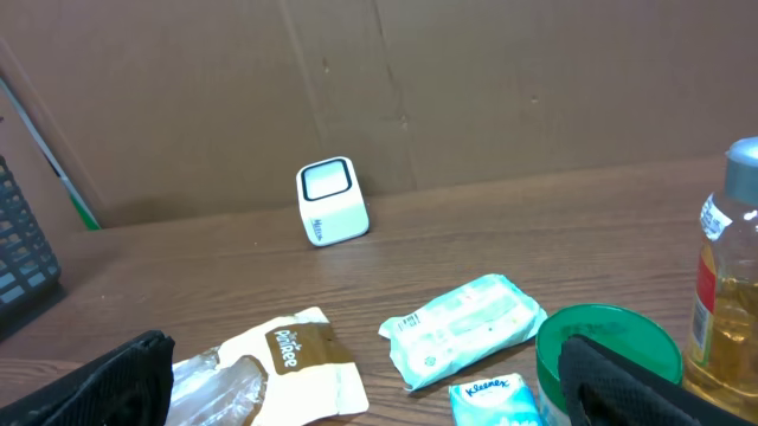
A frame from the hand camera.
Question: The gripper tips — how far from the snack bag at x=277, y=379? Tell me briefly.
Answer: Distance is 0.240 meters.

Question: For alignment with the barcode at x=701, y=312, what lateral step should the arm take? Tell me briefly.
Answer: Close to 0.189 meters to the right.

Question: Is the mint-green packet to the gripper's left or to its right? Tell me briefly.
Answer: Confirmed: right.

Question: How far does the TCP still need to travel forward to reach the level of the mint-green packet? Tell me briefly.
Answer: Roughly 0.181 meters ahead of the tips.

